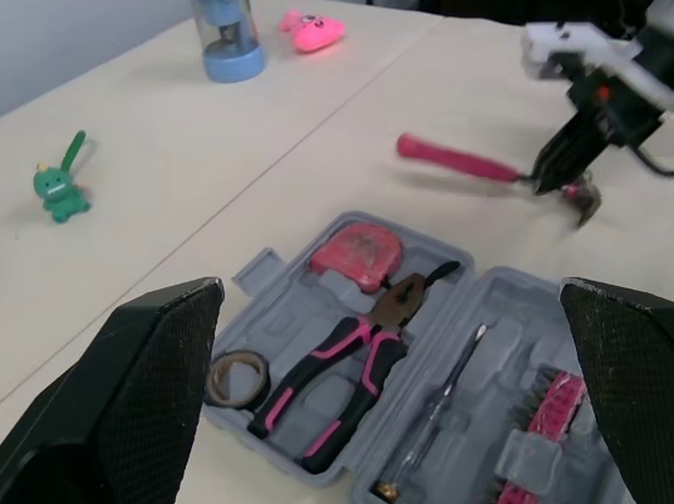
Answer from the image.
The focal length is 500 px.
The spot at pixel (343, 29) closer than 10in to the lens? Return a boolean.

False

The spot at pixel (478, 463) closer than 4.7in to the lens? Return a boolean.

False

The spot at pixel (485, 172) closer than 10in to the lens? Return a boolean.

False

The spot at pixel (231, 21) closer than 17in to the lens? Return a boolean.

False

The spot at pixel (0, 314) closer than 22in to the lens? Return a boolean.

True

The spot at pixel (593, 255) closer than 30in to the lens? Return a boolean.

True

